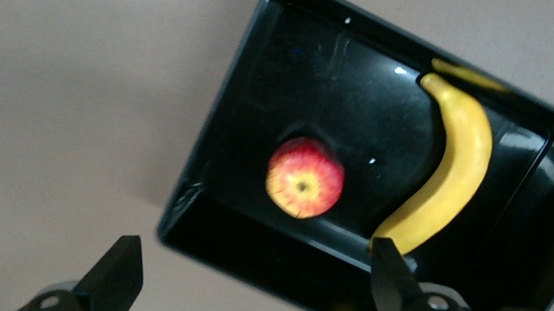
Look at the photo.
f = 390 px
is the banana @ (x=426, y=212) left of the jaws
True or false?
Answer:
False
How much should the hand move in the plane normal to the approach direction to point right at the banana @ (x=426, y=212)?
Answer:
14.7 cm to the right and 5.1 cm down
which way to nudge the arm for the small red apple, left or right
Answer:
Right
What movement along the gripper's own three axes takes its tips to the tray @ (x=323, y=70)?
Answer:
5.2 cm to the right, 8.2 cm up and 23.3 cm forward
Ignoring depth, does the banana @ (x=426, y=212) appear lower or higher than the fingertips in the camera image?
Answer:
Higher
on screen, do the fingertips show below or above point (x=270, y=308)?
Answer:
Above
